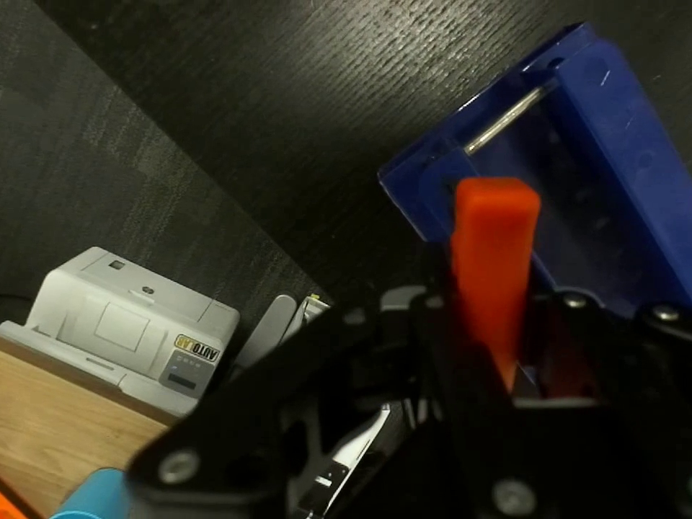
- How much farther from the camera is the point at (91, 111) than the point at (303, 220), in m? Reply in plain English.
- Around 0.9 meters deeper.
- Estimate the distance between the camera and the point at (54, 78). (Unit: m) Reply in plain English.
- Depth: 1.2 meters.
- Tell me if the point at (57, 134) is farther away than the point at (364, 143). (yes/no)
- Yes
- Depth reading at the point at (217, 149), in m? Reply in plain English.
- It's 0.3 meters away.
